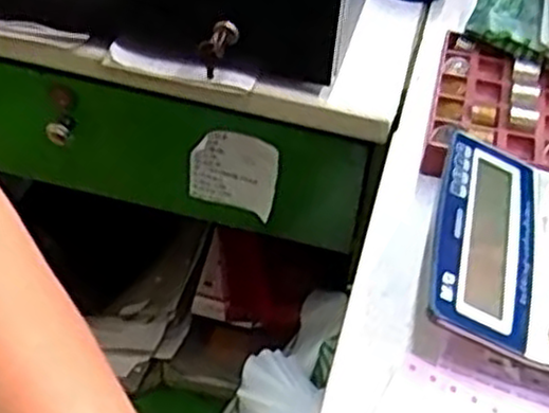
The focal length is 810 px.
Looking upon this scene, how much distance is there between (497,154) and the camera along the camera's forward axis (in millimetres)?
561

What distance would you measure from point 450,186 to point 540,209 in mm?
67

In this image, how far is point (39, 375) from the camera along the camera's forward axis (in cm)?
31.6

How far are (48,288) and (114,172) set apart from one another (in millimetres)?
445

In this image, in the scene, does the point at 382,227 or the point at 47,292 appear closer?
the point at 47,292

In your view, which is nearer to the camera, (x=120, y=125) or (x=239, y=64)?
(x=239, y=64)

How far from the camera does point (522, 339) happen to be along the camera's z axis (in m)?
0.465

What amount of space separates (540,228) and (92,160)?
0.433m

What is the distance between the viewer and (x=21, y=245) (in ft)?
1.121

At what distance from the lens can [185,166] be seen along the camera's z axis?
74.9cm

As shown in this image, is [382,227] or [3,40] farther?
[3,40]

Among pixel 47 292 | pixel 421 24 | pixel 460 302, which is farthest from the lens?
pixel 421 24

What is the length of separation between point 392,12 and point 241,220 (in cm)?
24.6

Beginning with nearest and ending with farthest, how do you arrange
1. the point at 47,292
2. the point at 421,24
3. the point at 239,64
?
1. the point at 47,292
2. the point at 239,64
3. the point at 421,24

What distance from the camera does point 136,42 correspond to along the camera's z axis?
65.0cm

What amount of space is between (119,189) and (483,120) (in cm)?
37.2

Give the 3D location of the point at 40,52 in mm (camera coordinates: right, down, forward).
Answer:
(-198, -131, 684)

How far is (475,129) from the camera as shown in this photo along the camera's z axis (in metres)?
0.587

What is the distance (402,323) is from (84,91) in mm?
376

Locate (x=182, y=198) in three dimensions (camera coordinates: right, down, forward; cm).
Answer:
(-8.9, -0.8, 78.3)

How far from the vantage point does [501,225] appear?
515mm

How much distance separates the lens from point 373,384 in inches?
18.41

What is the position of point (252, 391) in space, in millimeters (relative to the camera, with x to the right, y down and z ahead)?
(-22, 179, 787)
